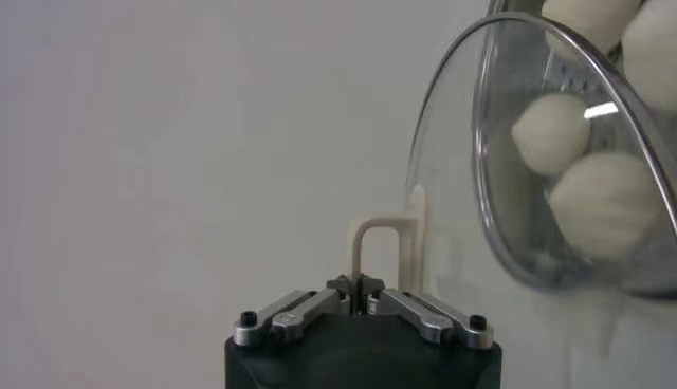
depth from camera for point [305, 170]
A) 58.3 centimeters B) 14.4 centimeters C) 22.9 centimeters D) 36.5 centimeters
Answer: A
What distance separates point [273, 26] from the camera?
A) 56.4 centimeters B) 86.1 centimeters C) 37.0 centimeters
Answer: A
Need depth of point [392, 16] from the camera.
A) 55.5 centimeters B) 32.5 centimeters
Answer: A
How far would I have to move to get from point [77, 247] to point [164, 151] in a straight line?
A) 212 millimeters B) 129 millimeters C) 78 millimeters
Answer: A
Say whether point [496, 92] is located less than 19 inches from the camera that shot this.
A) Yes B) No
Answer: A
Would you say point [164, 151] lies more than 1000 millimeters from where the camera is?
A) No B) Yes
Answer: A
